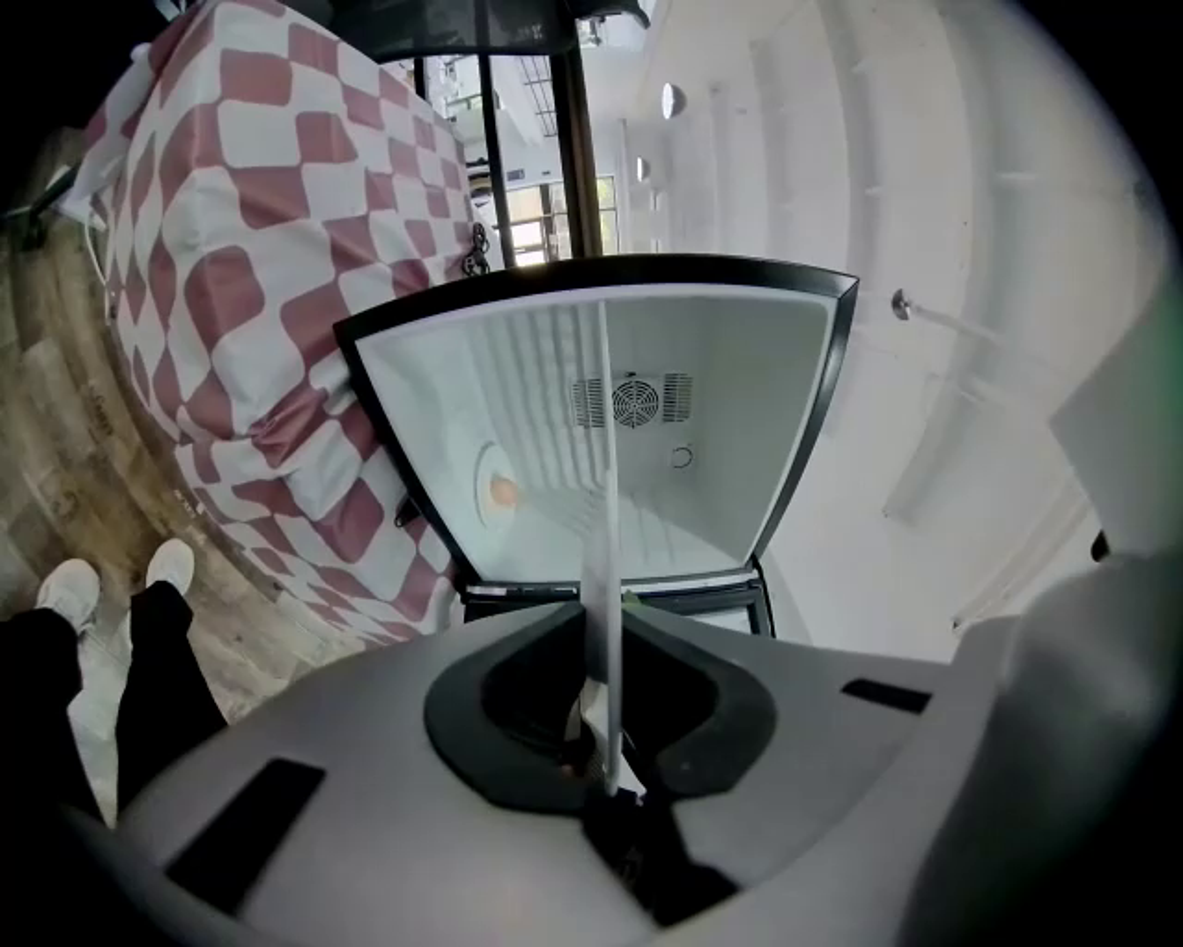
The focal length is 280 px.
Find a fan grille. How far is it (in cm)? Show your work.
Location: (634, 400)
Endpoints: (635, 380), (635, 426)
Size in the image = 426 - 380 = 46 px
Real size ≈ 7.6 cm
Depth = focal length · real size / size in the image = 280 · 7.6 / 46 = 46.3 cm
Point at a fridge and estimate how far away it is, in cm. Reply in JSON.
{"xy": [671, 383], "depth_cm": 42.6}
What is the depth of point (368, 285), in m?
0.23
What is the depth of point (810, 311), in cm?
18.8
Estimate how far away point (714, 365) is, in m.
0.40
